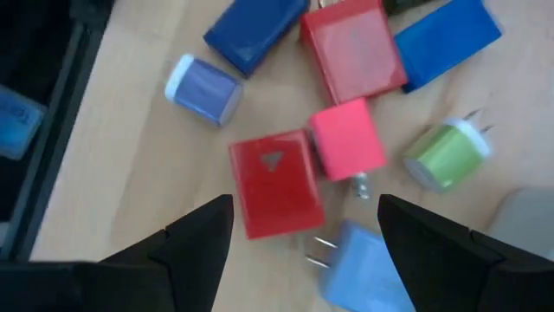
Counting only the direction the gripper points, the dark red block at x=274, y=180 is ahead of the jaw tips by 3.6 centimeters.
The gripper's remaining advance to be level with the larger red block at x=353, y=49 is 6.2 centimeters.
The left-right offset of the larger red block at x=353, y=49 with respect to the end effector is 2.9 centimeters right.
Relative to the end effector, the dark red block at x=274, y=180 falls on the left.
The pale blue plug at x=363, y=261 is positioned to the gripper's right.
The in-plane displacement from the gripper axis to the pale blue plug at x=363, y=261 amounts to 3.3 centimeters right and 4.6 centimeters down.
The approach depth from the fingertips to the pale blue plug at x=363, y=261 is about 2.1 centimeters.
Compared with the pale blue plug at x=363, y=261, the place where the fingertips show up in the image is higher.
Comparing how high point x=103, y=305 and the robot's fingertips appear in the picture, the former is lower.
